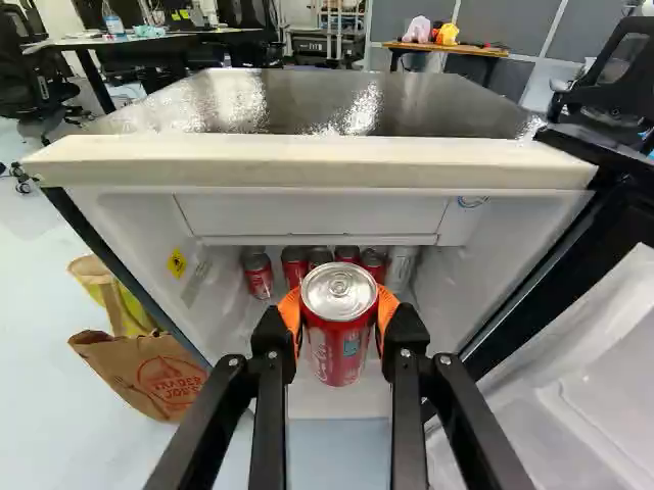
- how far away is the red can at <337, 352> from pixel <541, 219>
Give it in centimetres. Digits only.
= 23
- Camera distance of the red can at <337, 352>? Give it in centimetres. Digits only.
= 19
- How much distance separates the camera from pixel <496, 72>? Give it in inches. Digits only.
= 94
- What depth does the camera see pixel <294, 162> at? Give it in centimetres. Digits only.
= 17
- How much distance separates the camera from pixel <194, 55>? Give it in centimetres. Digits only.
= 158
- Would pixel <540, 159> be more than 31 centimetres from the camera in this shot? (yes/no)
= no
